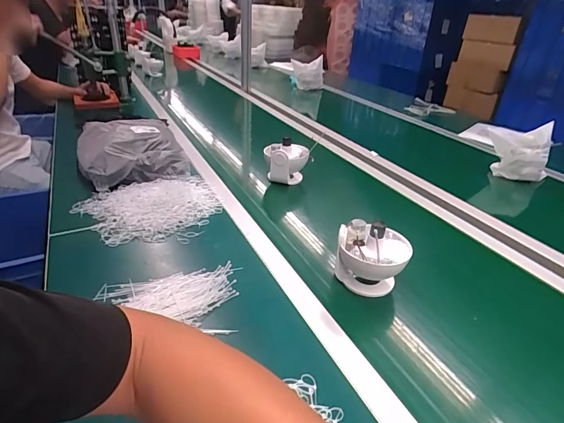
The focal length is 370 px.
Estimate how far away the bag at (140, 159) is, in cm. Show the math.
Opposite edges: (78, 167), (181, 147)
Physical span: about 28.4 cm
Span in pixels = sqrt((181 - 78)^2 + (167 - 147)^2) = 105 px
Distance = focal length * physical span / span in pixels = 370 * 28.4 / 105 = 100.1 cm
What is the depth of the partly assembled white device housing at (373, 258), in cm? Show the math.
Opposite edges: (336, 255), (412, 255)
Physical span: about 12.9 cm
Span in pixels = 412 - 336 = 76 px
Distance = focal length * physical span / span in pixels = 370 * 12.9 / 76 = 62.8 cm
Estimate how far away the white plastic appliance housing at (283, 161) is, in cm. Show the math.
Opposite edges: (286, 136), (286, 184)
Physical span: about 12.7 cm
Span in pixels = 184 - 136 = 48 px
Distance = focal length * physical span / span in pixels = 370 * 12.7 / 48 = 97.9 cm
